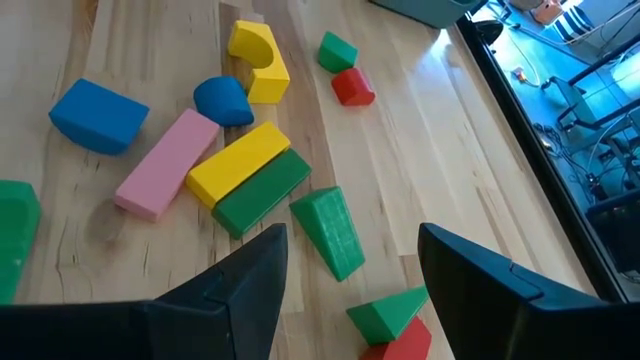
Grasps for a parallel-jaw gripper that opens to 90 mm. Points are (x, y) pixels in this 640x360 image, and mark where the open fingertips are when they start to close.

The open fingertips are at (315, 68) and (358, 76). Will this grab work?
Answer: Yes

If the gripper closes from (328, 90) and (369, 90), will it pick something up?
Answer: Yes

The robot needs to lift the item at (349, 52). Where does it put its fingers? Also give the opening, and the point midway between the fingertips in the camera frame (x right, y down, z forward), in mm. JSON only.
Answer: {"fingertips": [[311, 43], [370, 108]], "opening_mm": 90, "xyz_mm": [15, -105, 326]}

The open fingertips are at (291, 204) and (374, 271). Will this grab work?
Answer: No

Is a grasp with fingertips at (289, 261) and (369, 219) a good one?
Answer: Yes

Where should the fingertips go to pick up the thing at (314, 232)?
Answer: [[303, 248], [353, 217]]

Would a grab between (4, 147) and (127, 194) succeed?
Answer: No

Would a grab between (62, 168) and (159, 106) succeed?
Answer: Yes

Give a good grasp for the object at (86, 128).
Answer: [[50, 102], [157, 147]]

